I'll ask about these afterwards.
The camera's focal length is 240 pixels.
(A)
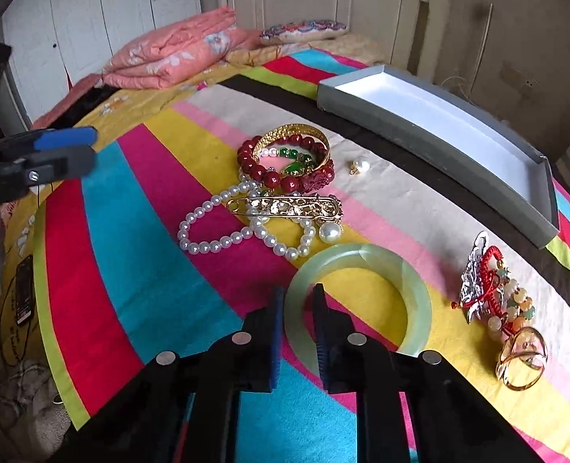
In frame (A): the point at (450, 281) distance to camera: 13.1 cm.
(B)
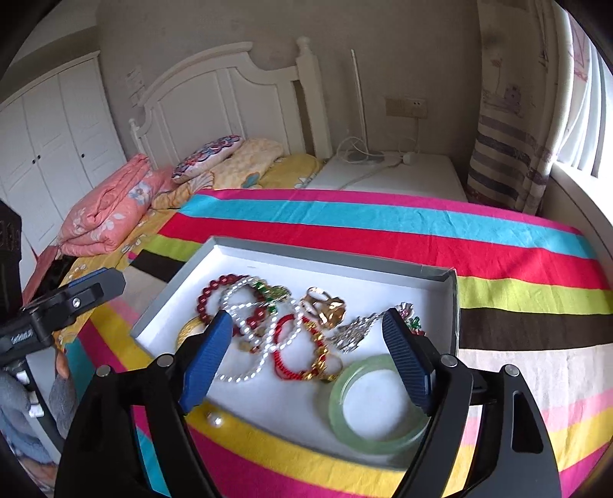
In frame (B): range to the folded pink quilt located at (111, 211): 77.4 cm.
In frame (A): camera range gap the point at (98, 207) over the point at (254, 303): 5.5 cm.
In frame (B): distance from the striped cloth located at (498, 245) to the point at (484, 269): 5.9 cm.
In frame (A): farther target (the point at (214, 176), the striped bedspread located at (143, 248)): The point at (214, 176).
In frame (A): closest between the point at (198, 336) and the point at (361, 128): The point at (198, 336).
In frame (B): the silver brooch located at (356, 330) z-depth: 18.6 cm.
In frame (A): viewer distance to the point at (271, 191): 17.3 cm.
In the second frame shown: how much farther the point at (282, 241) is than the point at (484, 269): 10.2 cm.
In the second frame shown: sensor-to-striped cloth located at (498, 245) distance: 23.2 cm.
